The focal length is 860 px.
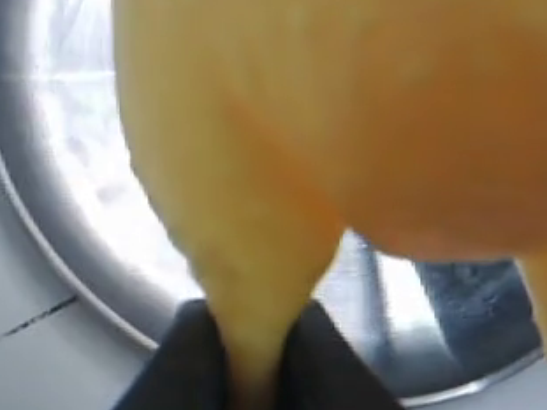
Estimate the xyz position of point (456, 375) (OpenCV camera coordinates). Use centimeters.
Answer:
(6.2, 5.8, 30.1)

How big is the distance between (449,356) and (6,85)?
6.99 inches

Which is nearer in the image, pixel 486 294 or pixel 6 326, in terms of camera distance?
pixel 6 326

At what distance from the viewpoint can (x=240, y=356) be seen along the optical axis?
4.07 inches

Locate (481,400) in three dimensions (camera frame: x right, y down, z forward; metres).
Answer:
(0.072, 0.068, 0.309)

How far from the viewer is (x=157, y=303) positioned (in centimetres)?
28.4

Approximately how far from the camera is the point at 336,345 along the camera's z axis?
4.00 inches

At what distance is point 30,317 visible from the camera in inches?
10.99

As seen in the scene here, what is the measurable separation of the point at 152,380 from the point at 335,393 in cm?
1.9

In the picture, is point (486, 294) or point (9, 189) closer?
point (9, 189)

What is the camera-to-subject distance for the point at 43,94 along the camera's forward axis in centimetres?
29.5

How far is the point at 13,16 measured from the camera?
0.297m

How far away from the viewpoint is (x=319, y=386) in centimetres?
9.3

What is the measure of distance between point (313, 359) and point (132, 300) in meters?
0.191

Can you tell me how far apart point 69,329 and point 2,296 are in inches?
0.95

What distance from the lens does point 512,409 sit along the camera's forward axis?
311mm

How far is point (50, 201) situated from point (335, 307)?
0.339ft

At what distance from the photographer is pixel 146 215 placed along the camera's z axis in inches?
11.55

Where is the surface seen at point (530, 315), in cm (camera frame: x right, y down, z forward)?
(9.1, 3.9, 31.5)
